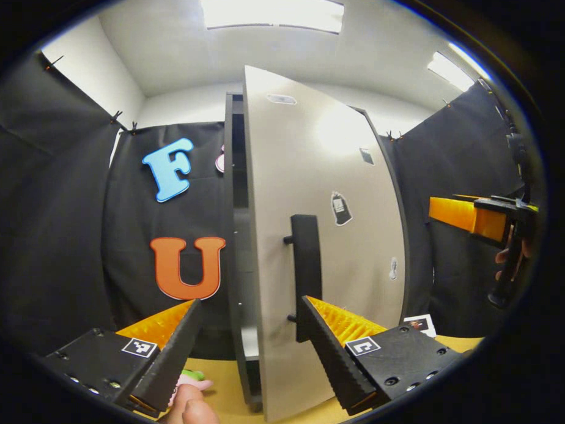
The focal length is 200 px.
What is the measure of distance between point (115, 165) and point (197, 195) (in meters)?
0.468

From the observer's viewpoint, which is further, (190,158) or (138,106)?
(138,106)

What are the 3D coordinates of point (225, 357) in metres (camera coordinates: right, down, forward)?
(-0.188, 0.626, 0.524)

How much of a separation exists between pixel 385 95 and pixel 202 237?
260.3cm

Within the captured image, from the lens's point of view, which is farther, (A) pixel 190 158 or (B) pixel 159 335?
(A) pixel 190 158

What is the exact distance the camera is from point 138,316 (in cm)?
50.7

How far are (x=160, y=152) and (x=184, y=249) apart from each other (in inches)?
21.14

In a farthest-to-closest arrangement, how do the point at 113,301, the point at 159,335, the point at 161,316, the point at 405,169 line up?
the point at 405,169
the point at 113,301
the point at 161,316
the point at 159,335

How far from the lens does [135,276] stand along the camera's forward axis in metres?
0.554

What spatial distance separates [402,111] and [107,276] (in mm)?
2926

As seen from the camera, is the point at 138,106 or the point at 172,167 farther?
the point at 138,106

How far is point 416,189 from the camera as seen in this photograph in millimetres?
1054

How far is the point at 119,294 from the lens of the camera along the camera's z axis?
0.506 m

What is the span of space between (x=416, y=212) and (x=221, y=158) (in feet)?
3.817

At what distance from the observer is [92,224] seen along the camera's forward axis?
1.605 feet

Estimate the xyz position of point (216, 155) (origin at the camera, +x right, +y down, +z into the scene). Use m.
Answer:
(-0.295, -0.294, 0.819)

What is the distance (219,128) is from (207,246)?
668 mm

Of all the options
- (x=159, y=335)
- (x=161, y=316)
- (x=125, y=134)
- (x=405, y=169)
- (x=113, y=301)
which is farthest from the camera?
(x=405, y=169)

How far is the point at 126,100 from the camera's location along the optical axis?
0.969m

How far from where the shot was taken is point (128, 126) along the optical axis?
2.339 feet

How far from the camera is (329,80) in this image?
62.69 inches

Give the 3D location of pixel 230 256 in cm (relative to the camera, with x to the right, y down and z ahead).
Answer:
(-7.0, 6.8, 25.2)

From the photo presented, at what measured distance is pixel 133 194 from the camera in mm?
654
